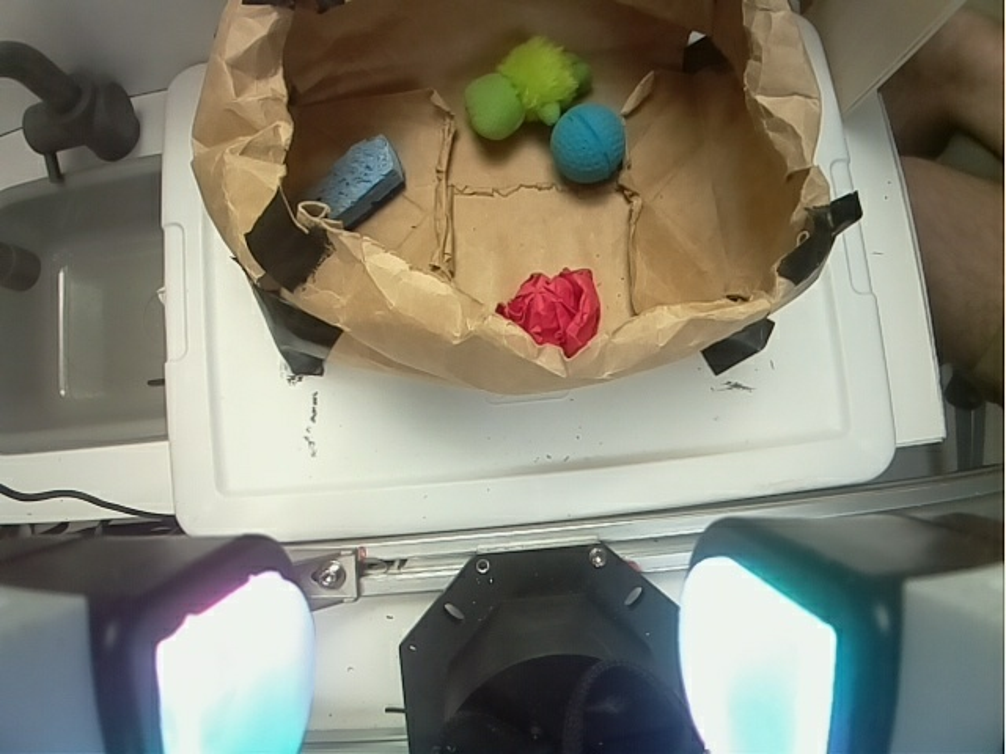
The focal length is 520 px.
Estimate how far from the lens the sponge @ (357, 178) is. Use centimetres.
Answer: Somewhere near 28.3 cm.
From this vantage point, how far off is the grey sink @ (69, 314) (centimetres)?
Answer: It's about 33.5 cm away.
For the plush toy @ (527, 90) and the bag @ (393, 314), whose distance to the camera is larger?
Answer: I'd go with the plush toy.
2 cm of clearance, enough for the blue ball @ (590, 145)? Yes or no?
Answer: no
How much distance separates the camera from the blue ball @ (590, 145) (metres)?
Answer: 0.266 m.
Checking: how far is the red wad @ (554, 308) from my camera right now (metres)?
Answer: The depth is 0.252 m.
